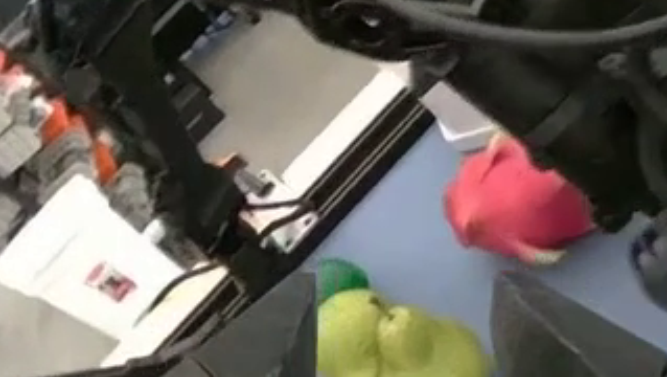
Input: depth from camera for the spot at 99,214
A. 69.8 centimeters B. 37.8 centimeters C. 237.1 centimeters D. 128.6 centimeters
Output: C
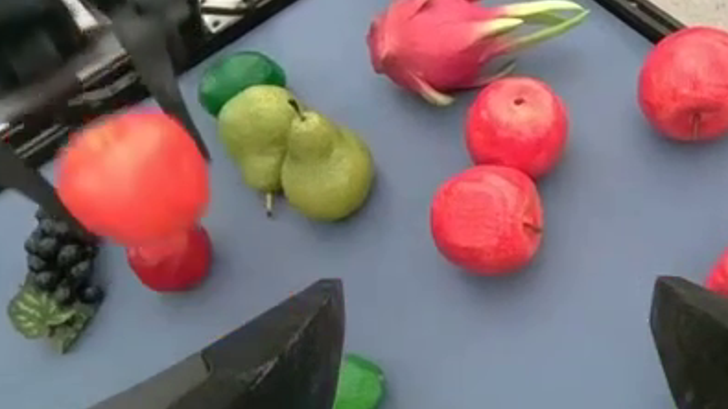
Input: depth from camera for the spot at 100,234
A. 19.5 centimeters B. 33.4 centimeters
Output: B
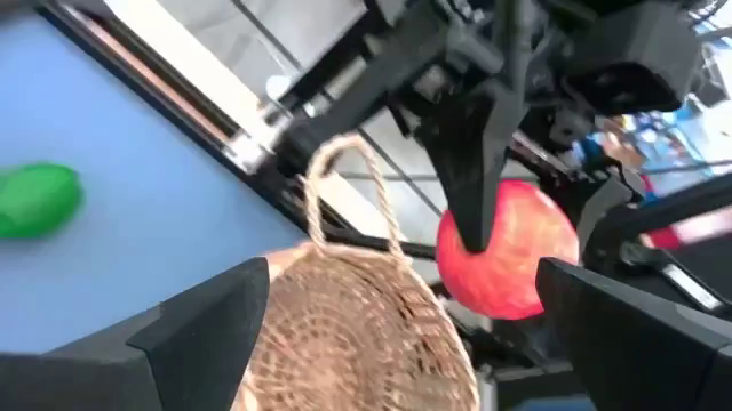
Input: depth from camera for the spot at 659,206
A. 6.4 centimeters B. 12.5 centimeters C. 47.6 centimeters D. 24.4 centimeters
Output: C
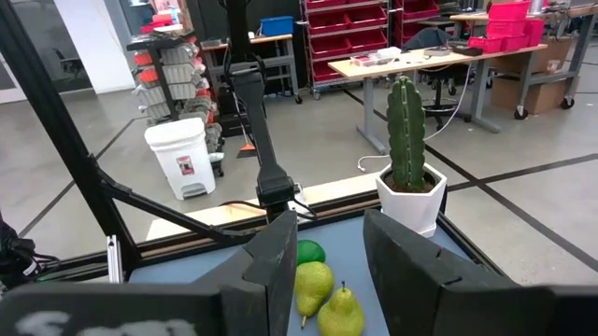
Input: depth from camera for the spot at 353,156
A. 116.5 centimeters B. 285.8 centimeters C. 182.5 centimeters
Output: B
